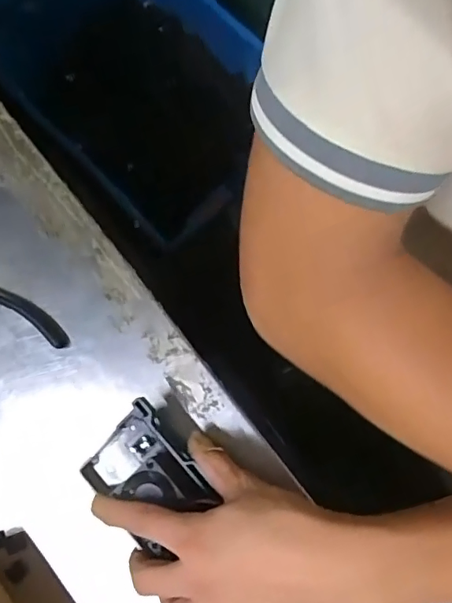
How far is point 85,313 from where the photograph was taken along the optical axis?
0.397 m

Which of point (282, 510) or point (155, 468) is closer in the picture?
point (282, 510)

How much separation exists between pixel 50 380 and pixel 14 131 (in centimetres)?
21.1

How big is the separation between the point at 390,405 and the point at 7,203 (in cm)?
35.7

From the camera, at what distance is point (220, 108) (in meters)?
1.294

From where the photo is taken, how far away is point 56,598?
14.68 inches

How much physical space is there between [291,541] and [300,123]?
20.7cm

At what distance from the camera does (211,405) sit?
37.9cm

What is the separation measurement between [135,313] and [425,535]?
0.800 feet

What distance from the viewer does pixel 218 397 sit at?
37.9 cm

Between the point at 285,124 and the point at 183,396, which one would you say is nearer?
the point at 285,124

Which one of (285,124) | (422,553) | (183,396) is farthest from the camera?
(183,396)

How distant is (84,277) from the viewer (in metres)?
0.403

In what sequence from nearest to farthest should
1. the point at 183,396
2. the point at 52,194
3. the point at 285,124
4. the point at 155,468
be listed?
1. the point at 285,124
2. the point at 155,468
3. the point at 183,396
4. the point at 52,194

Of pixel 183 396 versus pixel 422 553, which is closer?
pixel 422 553

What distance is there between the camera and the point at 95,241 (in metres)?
0.407

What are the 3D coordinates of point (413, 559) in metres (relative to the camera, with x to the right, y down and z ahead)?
(0.095, 0.132, 0.258)

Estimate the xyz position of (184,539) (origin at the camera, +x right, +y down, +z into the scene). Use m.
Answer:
(-0.025, 0.141, 0.295)

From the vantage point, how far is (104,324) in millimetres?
392

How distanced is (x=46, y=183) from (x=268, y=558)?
335 mm

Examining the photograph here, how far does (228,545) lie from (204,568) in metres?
0.024

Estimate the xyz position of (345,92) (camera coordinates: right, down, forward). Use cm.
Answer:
(4.5, -7.9, 20.4)

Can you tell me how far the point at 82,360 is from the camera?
39.4cm
